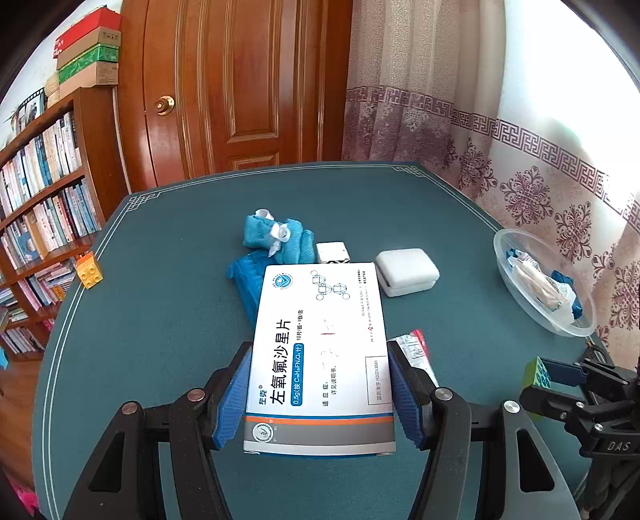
Estimate the distance that separates the medicine box at (320, 356) and the tabletop at (160, 320).
Options: 12.4 centimeters | 19.5 centimeters | 30.6 centimeters
19.5 centimeters
Which is farther out, the spot at (187, 253) or the medicine box at (320, 356)?
Options: the spot at (187, 253) | the medicine box at (320, 356)
the spot at (187, 253)
Give me the range from the camera to the spot at (417, 357).
Options: 5.5 centimeters | 9.8 centimeters | 17.2 centimeters
17.2 centimeters
Could you check if the tabletop at (160, 320) is closer to the camera than 38 centimeters?
Options: No | Yes
Yes
Guess how far the spot at (513, 230) is from the lens.
Options: 89.6 centimeters | 53.8 centimeters | 32.3 centimeters
32.3 centimeters
what depth is the spot at (142, 299) at
Options: 22.6 centimeters | 10.7 centimeters
22.6 centimeters
What's the distance from my viewpoint to the spot at (343, 147)?
Options: 41.6 centimeters | 159.6 centimeters | 81.5 centimeters | 21.2 centimeters
81.5 centimeters
Between the spot at (343, 147) and the spot at (187, 253), what's the distance?
Options: 74.7 centimeters | 34.5 centimeters
74.7 centimeters
